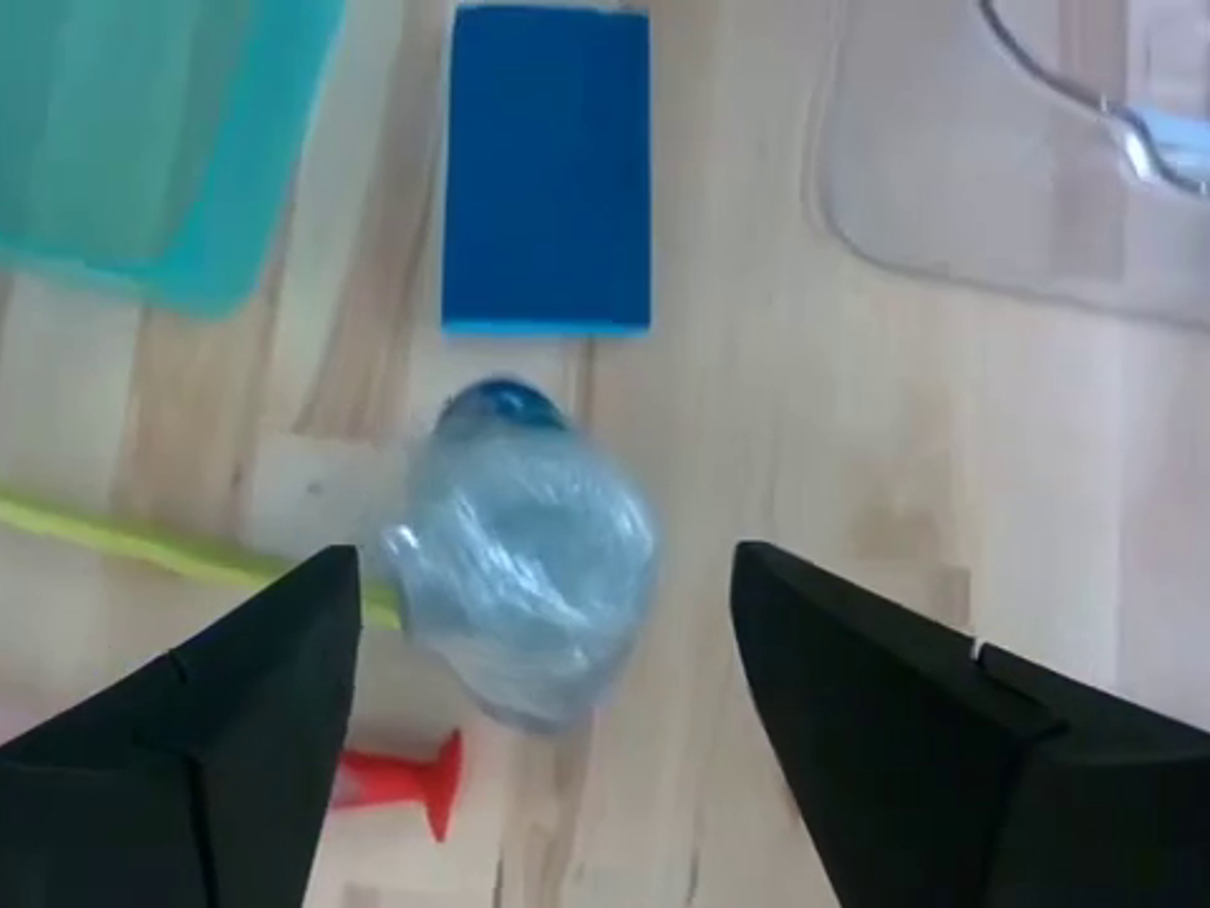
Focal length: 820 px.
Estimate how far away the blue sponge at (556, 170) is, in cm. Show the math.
Real size ≈ 6.1 cm
Edge pixels: (449, 170), (649, 170)
Size in pixels = 649 - 449 = 200 px
Distance from the camera = focal length * real size / size in pixels = 820 * 6.1 / 200 = 25.0 cm
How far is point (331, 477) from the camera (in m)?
0.252
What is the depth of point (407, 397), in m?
0.255
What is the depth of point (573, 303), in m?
0.247
